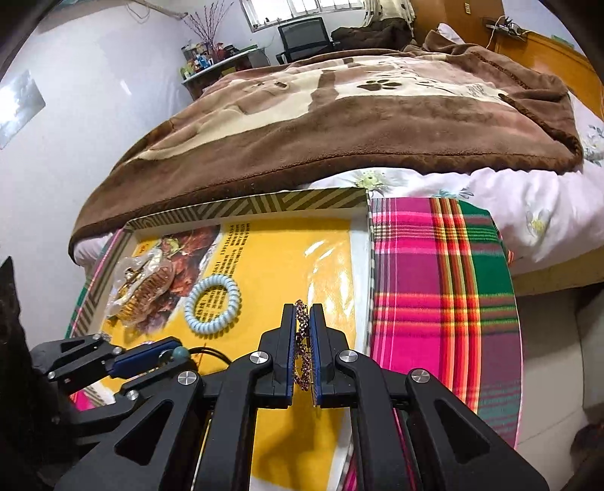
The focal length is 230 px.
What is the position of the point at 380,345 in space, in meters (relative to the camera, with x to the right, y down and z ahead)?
(0.051, 0.058, 0.133)

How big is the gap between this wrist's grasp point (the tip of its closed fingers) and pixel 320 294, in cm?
3.8

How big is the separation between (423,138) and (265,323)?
40.0 centimetres

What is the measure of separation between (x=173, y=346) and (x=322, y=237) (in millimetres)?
143

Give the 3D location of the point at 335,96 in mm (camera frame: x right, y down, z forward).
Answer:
(95, -432, 527)

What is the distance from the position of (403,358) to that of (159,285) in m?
0.22

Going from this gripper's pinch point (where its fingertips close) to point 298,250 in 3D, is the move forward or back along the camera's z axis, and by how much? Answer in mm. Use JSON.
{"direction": "forward", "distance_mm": 63}

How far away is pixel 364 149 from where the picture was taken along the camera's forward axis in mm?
334

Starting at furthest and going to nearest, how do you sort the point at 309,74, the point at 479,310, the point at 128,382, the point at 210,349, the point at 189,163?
the point at 309,74 → the point at 189,163 → the point at 210,349 → the point at 479,310 → the point at 128,382

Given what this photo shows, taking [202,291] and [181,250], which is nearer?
[202,291]

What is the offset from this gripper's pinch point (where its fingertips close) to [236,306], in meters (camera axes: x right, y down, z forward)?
(-0.049, 0.003, 0.038)

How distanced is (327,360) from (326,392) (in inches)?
0.54

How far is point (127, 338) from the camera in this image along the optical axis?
7.39 inches

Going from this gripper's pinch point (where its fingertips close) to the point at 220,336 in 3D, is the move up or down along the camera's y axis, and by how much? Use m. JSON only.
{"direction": "down", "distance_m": 0.027}

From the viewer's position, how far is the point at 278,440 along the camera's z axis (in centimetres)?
11.1

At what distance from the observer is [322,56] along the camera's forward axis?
103.1 cm

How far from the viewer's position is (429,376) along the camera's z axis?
6.3cm

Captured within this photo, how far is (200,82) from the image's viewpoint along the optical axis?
1.67 meters

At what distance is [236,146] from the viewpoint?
18.47 inches

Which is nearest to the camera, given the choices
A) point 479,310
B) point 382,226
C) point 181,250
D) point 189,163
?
point 479,310

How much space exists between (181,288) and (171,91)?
2199mm

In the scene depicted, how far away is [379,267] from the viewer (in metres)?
0.17

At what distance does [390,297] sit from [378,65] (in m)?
1.05

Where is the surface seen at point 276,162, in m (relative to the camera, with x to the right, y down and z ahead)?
(-0.040, -0.156, 0.373)

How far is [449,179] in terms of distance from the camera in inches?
10.02

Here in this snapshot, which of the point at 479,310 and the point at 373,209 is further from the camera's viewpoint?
the point at 373,209

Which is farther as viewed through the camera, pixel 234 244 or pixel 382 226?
pixel 234 244
